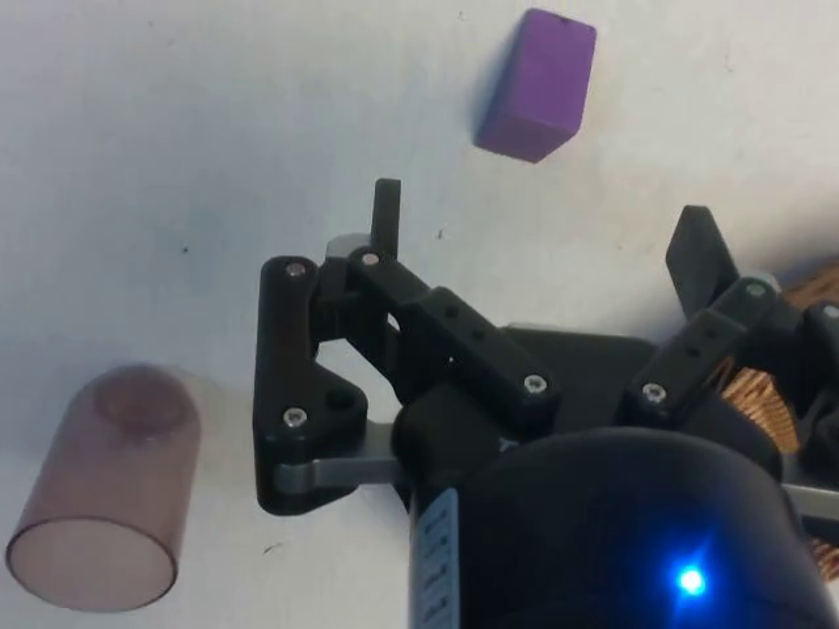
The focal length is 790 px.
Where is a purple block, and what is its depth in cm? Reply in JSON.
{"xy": [534, 114], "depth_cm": 29.6}
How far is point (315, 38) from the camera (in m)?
0.302
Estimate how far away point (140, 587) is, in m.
0.347
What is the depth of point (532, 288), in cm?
38.4
